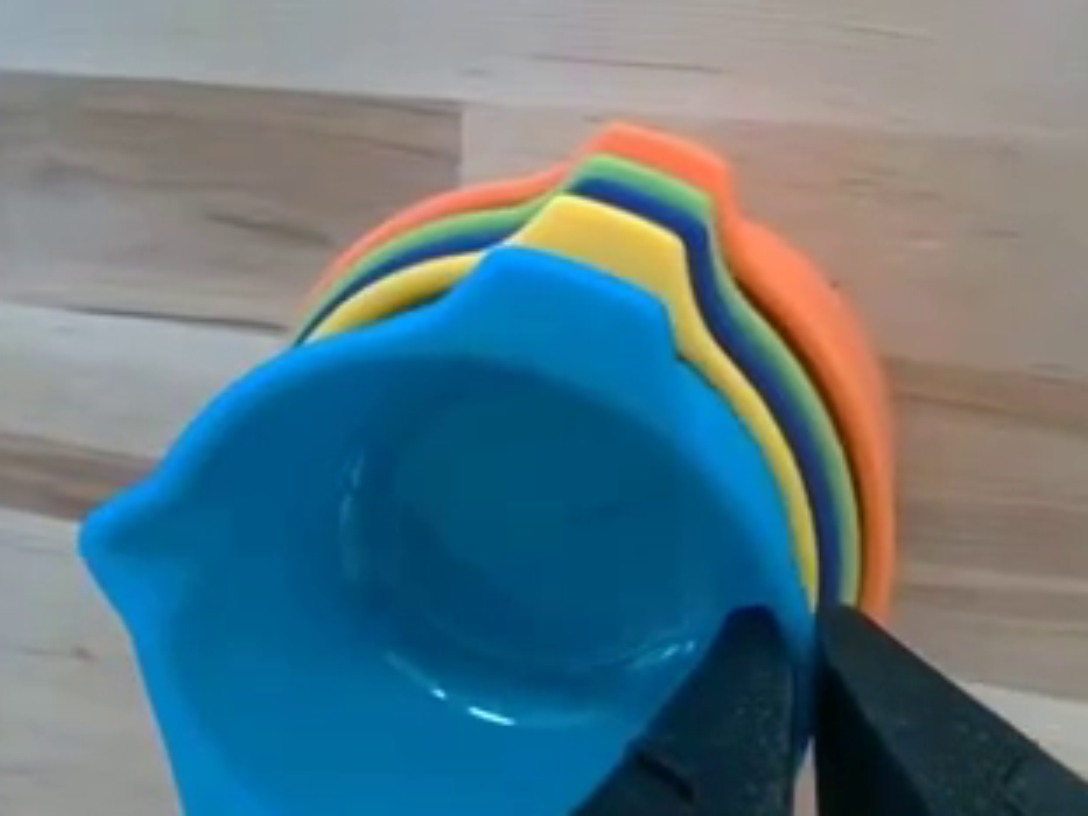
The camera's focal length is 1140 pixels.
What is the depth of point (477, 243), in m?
0.131
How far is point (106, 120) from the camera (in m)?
0.207
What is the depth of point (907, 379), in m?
0.183
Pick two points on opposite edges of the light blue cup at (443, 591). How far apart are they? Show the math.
Actual size ~ 6.7 cm
Edge pixels: (161, 728), (753, 442)
Size in pixels = sqrt((753 - 161)**2 + (728 - 442)**2) = 657 px
